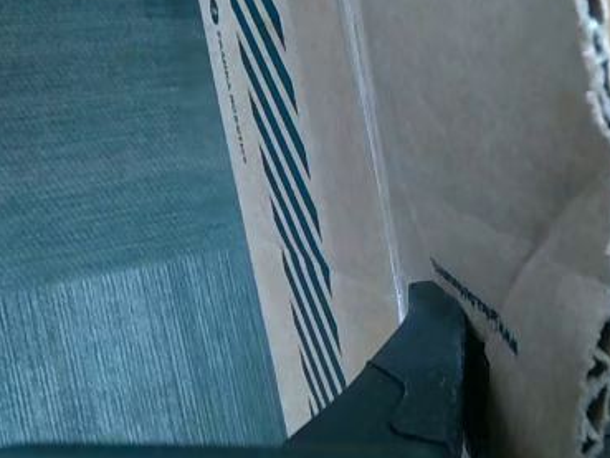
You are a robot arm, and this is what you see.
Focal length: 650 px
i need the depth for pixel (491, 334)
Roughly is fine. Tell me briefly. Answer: Approximately 0.08 metres.
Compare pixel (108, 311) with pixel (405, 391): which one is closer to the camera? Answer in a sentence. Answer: Pixel (405, 391) is nearer.
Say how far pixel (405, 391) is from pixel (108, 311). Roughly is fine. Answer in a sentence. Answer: It's about 0.34 metres.
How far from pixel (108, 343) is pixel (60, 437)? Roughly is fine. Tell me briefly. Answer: Close to 0.05 metres.
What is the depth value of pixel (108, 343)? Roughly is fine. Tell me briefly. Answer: Estimated at 0.38 metres.
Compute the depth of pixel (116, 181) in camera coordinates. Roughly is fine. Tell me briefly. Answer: Roughly 0.39 metres.
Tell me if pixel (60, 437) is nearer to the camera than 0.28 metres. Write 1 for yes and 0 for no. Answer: 0
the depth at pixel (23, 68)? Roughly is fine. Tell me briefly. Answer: 0.38 metres from the camera.
